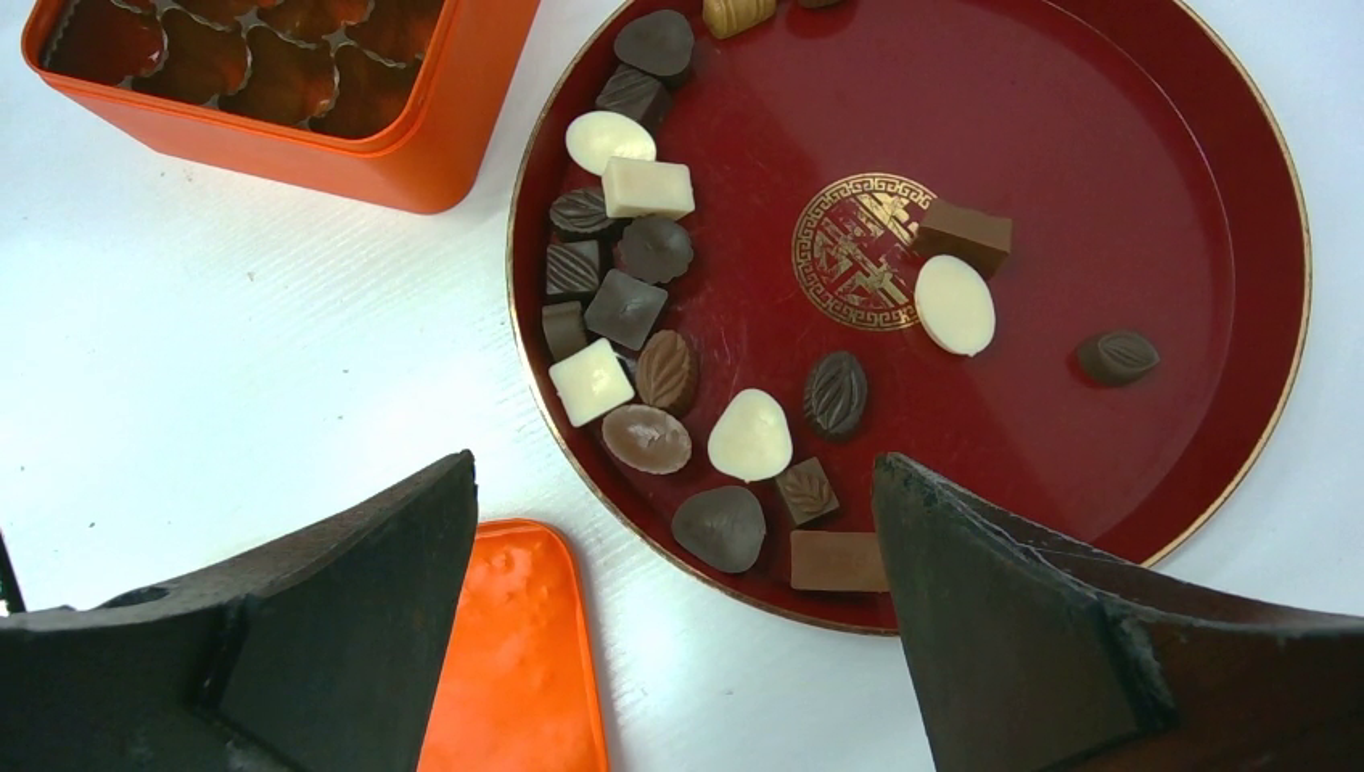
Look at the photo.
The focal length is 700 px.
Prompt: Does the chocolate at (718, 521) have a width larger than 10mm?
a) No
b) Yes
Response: b

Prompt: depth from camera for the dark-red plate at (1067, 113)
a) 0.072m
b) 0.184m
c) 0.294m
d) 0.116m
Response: c

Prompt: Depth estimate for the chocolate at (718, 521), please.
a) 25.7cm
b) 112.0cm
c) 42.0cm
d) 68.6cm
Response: a

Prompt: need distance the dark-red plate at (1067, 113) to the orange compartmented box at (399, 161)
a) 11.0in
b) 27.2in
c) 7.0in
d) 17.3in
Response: a

